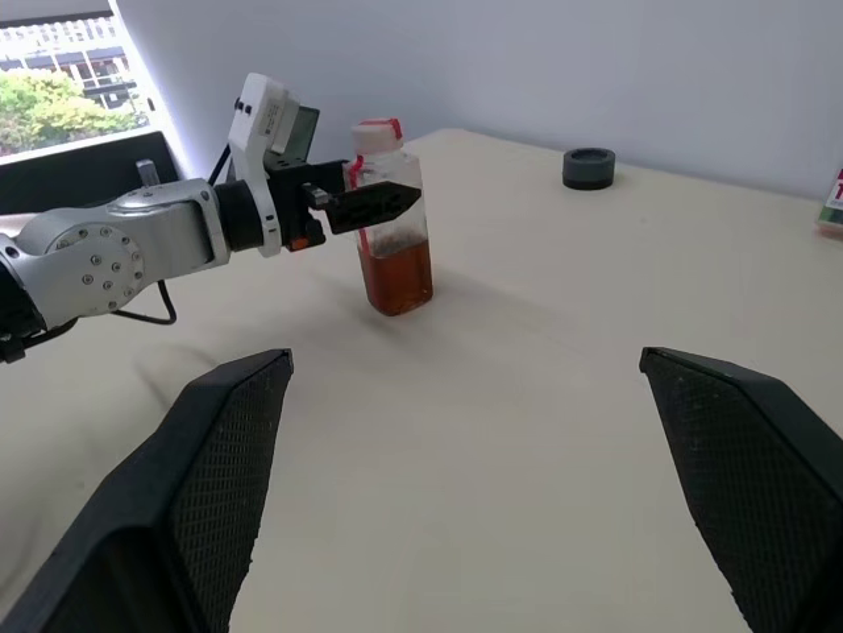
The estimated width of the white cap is 2 centimetres.
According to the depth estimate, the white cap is 36 centimetres from the camera.
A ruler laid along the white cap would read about 3 centimetres.
